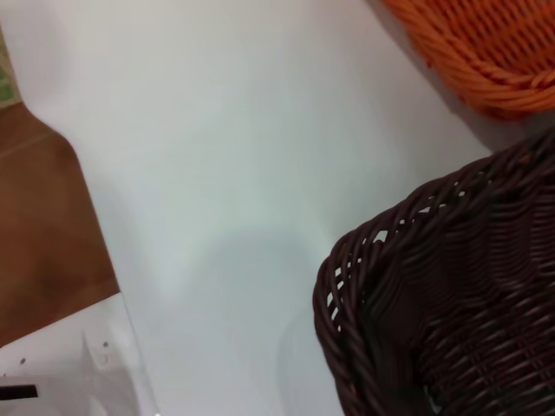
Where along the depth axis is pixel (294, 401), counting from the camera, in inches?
10.8 inches
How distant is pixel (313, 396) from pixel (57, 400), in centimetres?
58.9 centimetres
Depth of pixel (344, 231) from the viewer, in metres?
0.296 metres
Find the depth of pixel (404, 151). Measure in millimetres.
304 millimetres
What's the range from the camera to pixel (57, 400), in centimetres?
73.4 centimetres
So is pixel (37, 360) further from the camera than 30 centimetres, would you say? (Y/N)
Y
